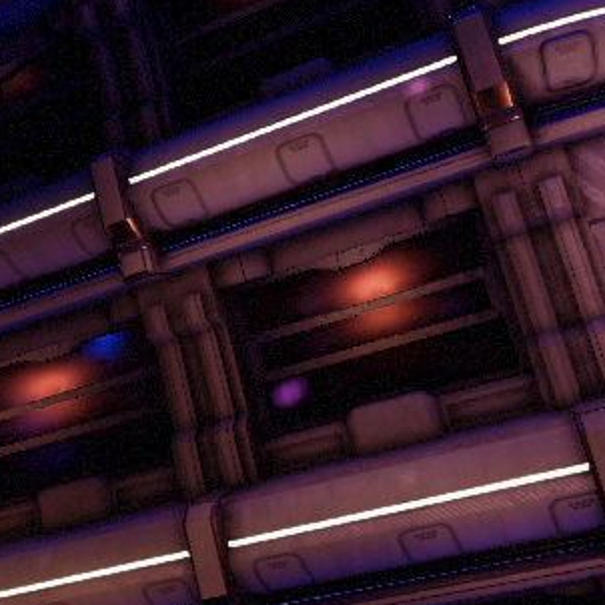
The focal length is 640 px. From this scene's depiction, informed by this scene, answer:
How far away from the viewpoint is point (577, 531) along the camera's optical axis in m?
7.05

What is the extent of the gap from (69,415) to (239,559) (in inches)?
155

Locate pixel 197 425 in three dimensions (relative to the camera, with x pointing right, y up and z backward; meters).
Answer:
(-1.39, -1.63, -9.29)

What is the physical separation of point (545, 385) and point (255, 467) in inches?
155

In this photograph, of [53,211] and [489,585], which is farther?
[53,211]

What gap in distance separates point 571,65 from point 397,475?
5078 mm

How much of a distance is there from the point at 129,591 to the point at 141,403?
2.50 m

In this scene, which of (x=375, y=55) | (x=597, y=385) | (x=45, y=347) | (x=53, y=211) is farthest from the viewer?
(x=45, y=347)

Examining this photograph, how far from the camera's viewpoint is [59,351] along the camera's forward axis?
10468mm

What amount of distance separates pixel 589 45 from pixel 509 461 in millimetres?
4700

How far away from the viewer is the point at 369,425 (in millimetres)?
8477

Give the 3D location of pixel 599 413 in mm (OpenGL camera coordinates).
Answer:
(3147, -1145, -6666)

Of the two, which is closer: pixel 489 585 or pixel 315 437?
pixel 489 585

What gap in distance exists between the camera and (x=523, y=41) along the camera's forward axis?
22.1 ft

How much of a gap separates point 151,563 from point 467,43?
738 centimetres

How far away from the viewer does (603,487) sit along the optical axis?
6.58 m

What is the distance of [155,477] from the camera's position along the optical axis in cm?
976

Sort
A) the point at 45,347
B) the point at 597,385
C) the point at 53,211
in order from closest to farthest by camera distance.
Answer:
the point at 597,385
the point at 53,211
the point at 45,347

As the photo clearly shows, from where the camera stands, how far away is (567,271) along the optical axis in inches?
293

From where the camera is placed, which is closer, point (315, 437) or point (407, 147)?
point (407, 147)

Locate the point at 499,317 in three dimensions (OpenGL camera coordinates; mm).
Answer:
(2585, -171, -8189)

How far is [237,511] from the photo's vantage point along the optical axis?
8.30 metres

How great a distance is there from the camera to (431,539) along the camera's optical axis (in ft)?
24.2
